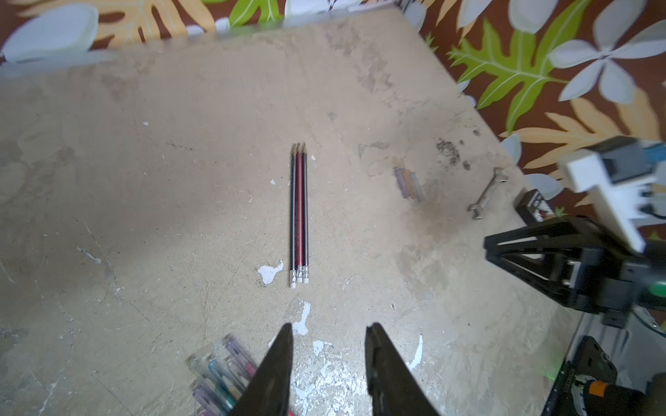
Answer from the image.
the small wrench fingertip range - 0.42 metres
